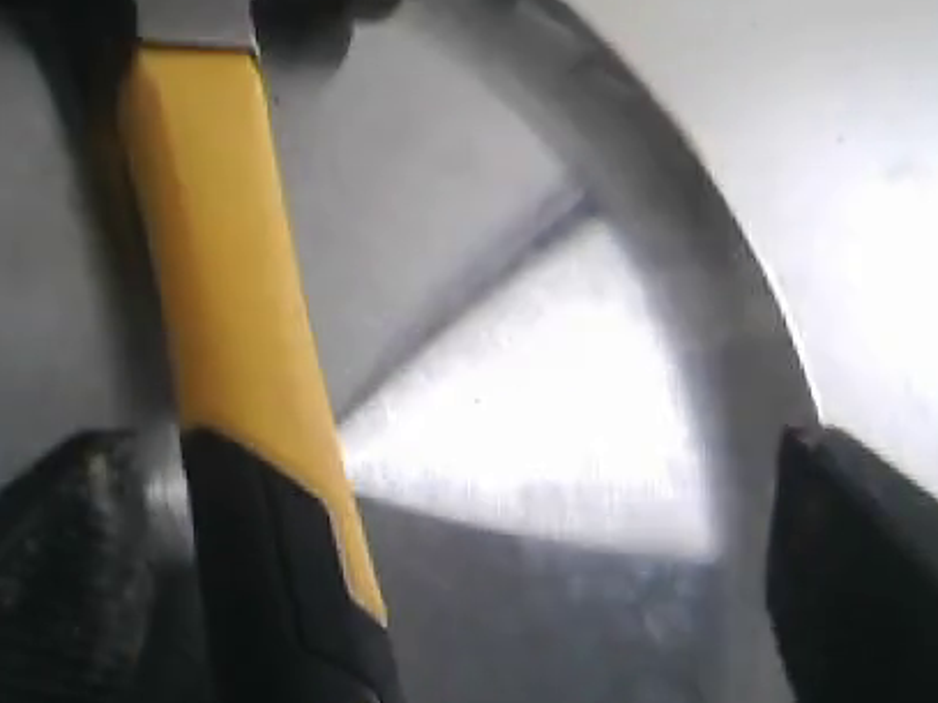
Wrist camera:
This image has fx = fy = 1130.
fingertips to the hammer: 5.4cm left, 2.3cm up, 9.9cm forward
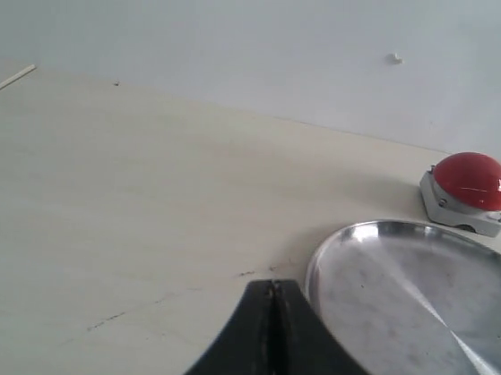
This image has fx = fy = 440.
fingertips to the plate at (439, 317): 14.6cm right, 16.4cm down, 22.4cm forward
